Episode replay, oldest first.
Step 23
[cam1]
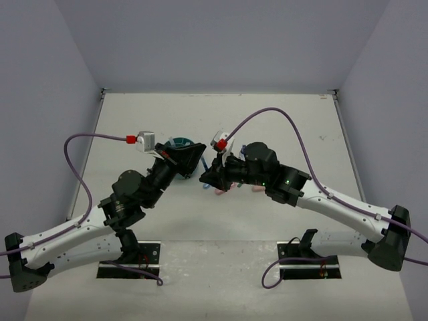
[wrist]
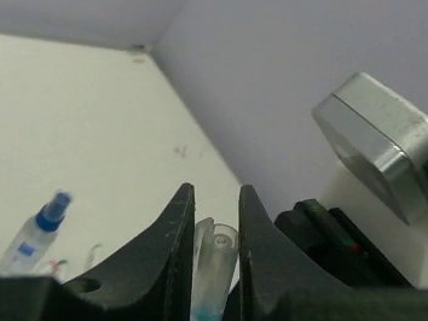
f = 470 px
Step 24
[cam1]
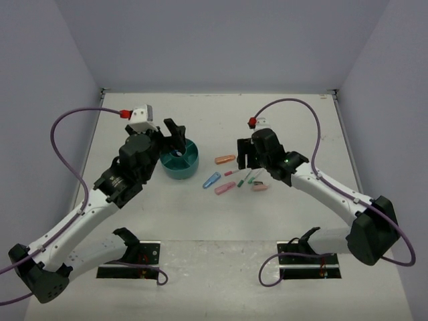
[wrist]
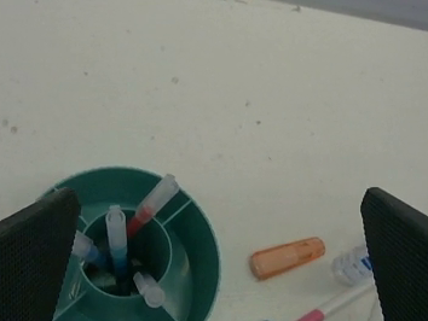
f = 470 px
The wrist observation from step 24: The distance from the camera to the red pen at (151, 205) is 31 centimeters.
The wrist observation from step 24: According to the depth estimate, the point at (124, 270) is 33 centimeters from the camera.
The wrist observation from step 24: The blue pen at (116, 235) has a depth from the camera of 29 centimeters.
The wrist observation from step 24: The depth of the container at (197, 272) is 40 centimeters.
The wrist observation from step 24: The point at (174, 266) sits 41 centimeters from the camera.
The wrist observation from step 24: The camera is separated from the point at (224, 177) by 50 centimeters.
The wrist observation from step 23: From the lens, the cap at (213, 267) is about 14 centimeters away.
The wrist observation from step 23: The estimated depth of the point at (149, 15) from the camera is 95 centimeters.
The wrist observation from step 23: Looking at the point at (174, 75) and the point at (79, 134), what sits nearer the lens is the point at (79, 134).
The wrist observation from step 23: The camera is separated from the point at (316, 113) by 16 centimeters.
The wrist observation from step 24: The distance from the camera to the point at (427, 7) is 75 centimeters.
